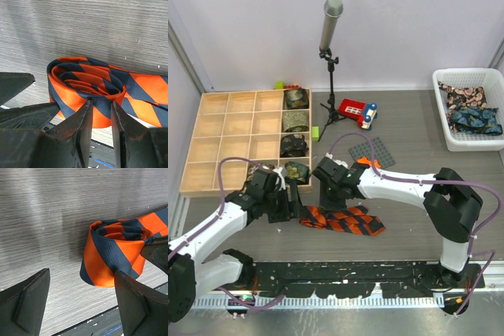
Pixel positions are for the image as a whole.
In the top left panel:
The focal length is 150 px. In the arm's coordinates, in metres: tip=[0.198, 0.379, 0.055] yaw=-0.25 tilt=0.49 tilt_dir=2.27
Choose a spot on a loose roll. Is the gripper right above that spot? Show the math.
Loose roll: pixel (87, 84)
Spot straight below the gripper: (101, 104)
Offset right in the image ≈ -0.021 m
Offset up in the image ≈ 0.011 m
Image right, in the arm's axes = (cos(yaw), sin(yaw)) = (cos(-0.25), sin(-0.25)) = (0.969, -0.247)
Image up, in the arm's axes = (-sin(yaw), cos(yaw)) = (0.247, 0.969)
Move = offset right × image right + offset up × image up = -0.021 × (0.969, -0.247) + 0.011 × (0.247, 0.969) = (-0.018, 0.016) m
Goal = tip + move = (0.198, 0.379) + (-0.018, 0.016) = (0.180, 0.395) m
Length of the move = √((-0.018)² + 0.016²) = 0.024 m
Lined up (within 0.02 m)? 0.024 ≥ 0.02, so no
